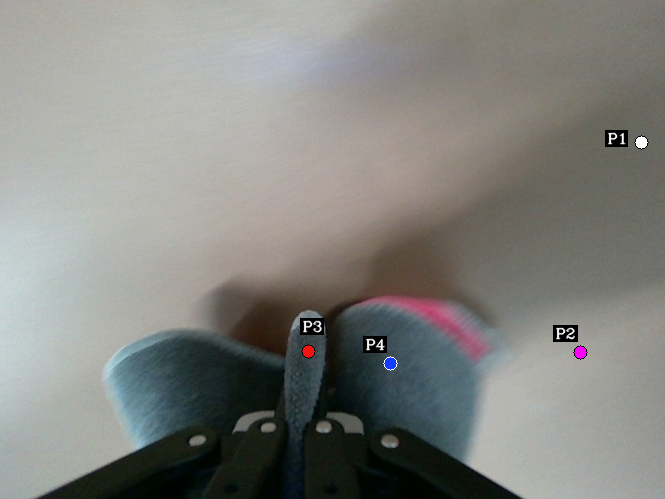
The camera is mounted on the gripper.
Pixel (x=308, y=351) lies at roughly 13.4 cm from the camera.
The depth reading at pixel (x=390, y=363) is 15.3 cm.
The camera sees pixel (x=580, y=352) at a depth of 19.2 cm.
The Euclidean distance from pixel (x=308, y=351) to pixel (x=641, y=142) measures 14.4 cm.
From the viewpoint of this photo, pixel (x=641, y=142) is 14.8 cm away.
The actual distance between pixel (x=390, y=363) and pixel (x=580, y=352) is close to 10.5 cm.
